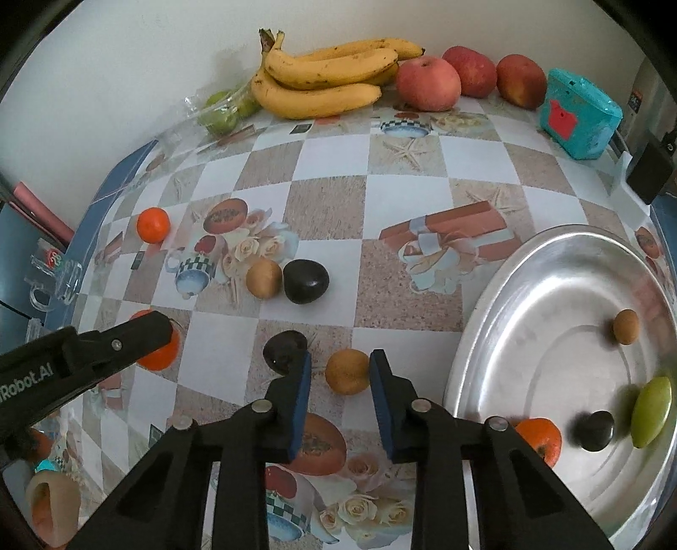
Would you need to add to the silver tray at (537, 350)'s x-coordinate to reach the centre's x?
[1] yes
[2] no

[2]

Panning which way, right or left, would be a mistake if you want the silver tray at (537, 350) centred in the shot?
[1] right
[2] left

[2]

